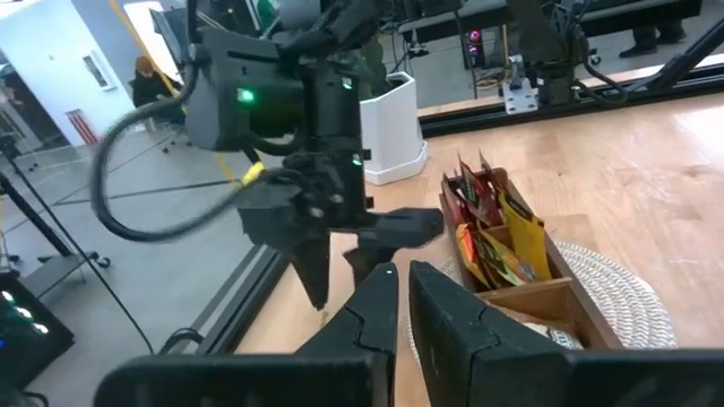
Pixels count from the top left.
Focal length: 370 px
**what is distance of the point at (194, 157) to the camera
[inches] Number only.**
167.1

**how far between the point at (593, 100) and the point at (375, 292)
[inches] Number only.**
26.0

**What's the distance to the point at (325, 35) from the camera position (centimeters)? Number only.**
25.7

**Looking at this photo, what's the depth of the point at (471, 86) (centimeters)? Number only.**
335.1

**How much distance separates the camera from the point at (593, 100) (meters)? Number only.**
0.593

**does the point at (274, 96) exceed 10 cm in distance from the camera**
yes

